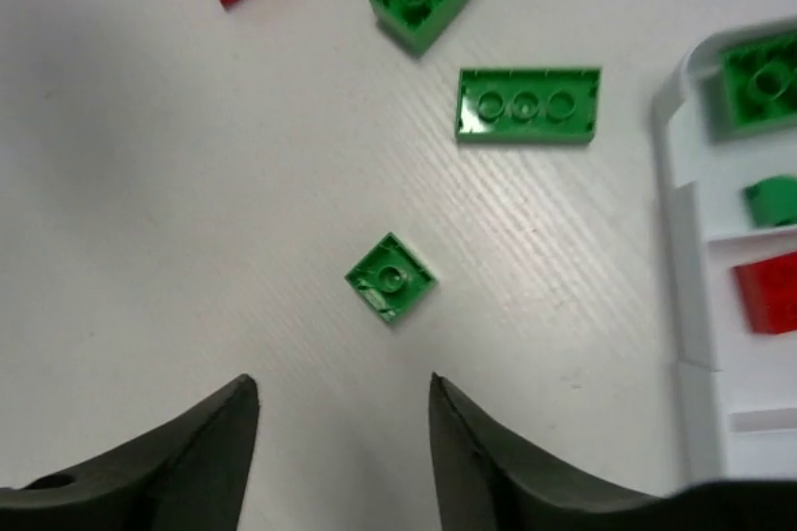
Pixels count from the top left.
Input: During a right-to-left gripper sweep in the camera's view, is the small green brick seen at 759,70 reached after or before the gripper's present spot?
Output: before
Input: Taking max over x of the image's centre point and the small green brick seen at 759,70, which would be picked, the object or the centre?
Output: the object
